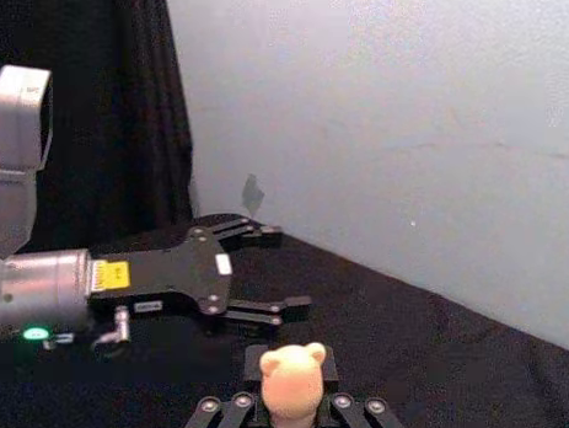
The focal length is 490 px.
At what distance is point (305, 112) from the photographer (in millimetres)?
671

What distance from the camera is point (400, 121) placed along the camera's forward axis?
1.790ft

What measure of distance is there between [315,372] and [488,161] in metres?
0.40

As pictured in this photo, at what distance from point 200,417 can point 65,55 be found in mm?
895

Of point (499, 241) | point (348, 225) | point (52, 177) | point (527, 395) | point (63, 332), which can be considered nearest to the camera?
point (63, 332)

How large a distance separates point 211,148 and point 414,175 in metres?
0.46

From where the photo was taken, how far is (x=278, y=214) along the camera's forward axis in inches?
31.05

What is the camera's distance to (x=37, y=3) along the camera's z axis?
81.6cm

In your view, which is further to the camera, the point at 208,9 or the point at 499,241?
the point at 208,9

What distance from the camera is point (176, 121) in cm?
94.2

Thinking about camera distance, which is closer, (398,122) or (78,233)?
(398,122)

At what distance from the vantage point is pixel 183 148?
96.0 centimetres

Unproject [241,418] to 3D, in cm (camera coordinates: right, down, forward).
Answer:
(-1.1, 5.3, 12.5)

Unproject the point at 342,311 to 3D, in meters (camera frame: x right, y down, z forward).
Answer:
(0.063, 0.108, 0.539)

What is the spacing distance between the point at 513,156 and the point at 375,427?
0.39 metres

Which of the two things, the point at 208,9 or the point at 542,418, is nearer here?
the point at 542,418

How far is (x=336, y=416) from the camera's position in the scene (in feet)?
0.44

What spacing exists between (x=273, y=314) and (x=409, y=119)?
1.004 feet

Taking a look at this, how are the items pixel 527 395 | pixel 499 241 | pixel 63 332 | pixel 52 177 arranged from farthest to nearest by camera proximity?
pixel 52 177, pixel 499 241, pixel 527 395, pixel 63 332

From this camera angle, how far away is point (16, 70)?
23.9 centimetres

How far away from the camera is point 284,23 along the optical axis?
0.66 metres

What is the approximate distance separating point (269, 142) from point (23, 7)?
19.42 inches

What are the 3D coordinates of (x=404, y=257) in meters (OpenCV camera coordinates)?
(0.145, 0.053, 0.592)
